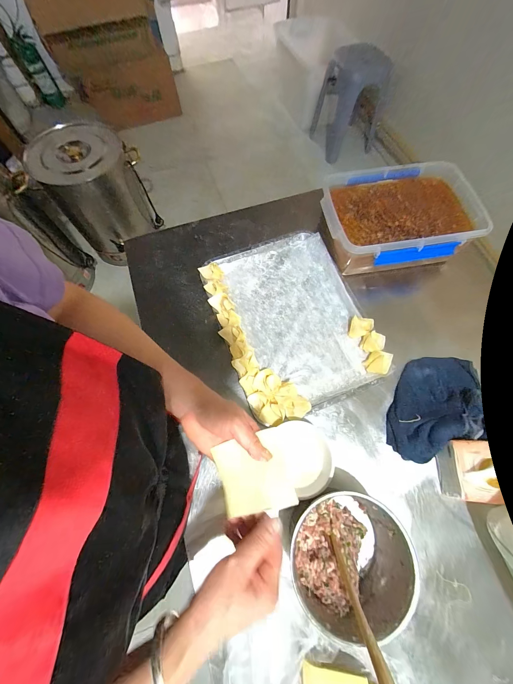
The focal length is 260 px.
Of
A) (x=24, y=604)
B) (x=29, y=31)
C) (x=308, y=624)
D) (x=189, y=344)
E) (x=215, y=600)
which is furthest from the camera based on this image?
(x=29, y=31)

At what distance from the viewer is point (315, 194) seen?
0.653m

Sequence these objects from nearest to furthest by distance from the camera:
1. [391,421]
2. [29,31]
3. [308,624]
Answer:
[308,624] → [391,421] → [29,31]

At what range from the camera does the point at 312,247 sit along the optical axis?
23.73 inches

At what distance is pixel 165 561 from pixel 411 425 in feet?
1.378

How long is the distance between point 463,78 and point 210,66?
1.245 m

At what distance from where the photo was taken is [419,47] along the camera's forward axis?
0.933m

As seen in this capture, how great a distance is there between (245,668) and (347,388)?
42.3cm

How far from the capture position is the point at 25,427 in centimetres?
15.7

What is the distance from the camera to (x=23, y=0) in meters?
1.033

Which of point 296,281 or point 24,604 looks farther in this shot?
point 296,281

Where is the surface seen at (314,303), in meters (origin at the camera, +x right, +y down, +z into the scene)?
(0.126, -0.083, 0.570)

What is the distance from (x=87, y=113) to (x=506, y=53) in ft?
6.308

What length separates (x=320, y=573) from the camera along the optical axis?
36.1 cm

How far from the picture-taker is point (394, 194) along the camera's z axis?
54.5 cm

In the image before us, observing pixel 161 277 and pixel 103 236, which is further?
pixel 103 236

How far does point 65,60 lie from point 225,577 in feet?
6.621

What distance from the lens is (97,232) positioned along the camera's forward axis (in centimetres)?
119.3

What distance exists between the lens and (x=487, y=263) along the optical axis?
57.1 cm

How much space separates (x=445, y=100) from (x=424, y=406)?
4.664 feet

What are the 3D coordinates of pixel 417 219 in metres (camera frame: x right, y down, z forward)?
(0.320, -0.243, 0.523)

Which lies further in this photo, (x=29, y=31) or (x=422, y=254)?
(x=29, y=31)

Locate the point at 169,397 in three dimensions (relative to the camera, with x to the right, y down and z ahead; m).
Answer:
(-0.108, 0.069, 0.330)
